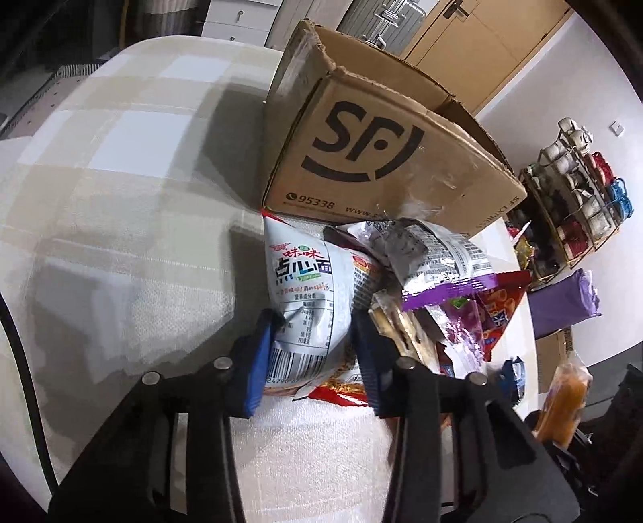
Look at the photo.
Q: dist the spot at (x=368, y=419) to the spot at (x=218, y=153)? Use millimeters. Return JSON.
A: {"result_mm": 253}
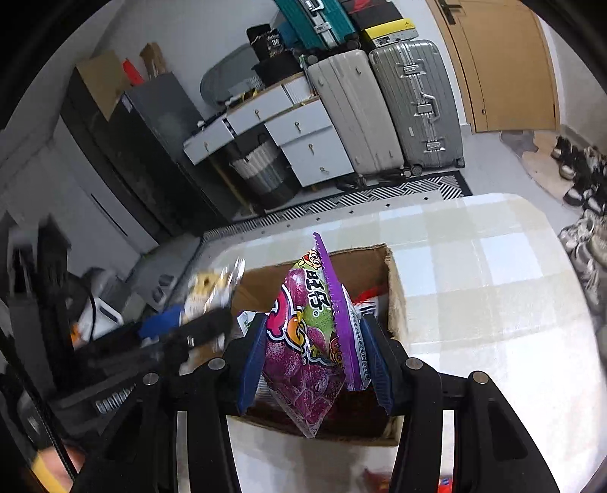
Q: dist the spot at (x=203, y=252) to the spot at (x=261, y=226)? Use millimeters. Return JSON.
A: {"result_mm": 607}
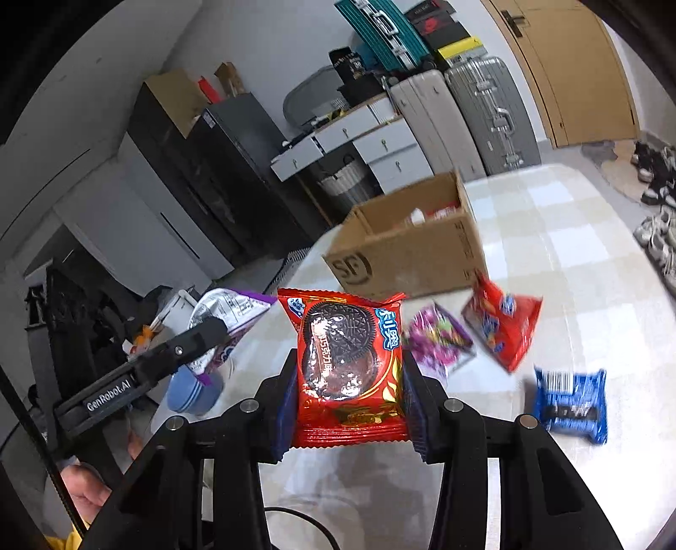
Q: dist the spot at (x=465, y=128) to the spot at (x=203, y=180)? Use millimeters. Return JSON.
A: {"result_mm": 2233}
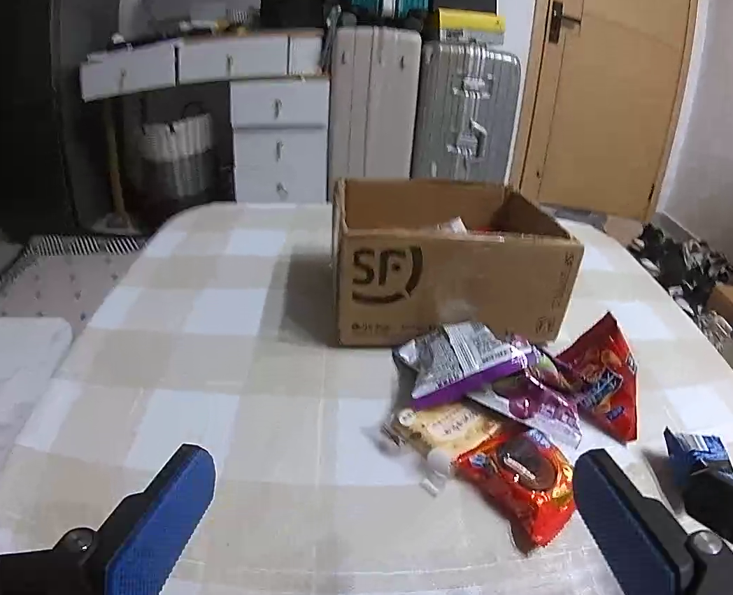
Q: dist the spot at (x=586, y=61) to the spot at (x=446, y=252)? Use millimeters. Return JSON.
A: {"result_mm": 2565}
